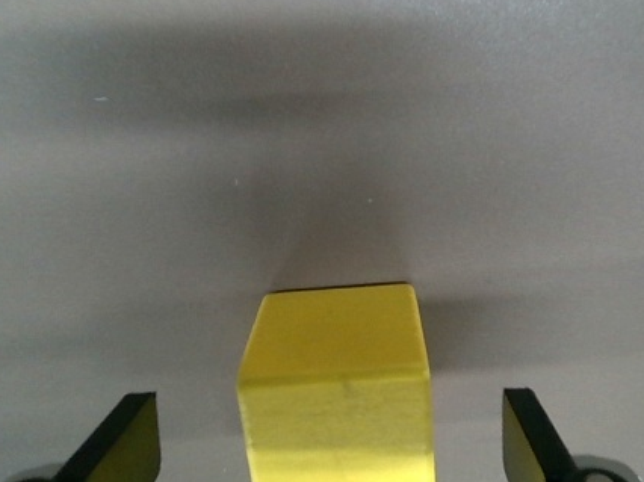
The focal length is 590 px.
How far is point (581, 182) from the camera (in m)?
0.184
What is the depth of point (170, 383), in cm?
20.2
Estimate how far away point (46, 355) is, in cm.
19.9
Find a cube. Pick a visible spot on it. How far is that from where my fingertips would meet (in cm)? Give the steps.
Where the fingertips would meet: at (331, 401), depth ≈ 16.4 cm
Cube: at (336, 405), depth ≈ 14.7 cm
Ahead = object depth - fingertip depth = 14.7 - 16.4 = -1.7 cm
Right of the fingertips ≈ 0.2 cm
Down from the fingertips ≈ -0.5 cm
Straight-line distance = sqrt(ahead^2 + right^2 + down^2) = sqrt((-1.7)^2 + 0.2^2 + (-0.5)^2) = 1.8 cm
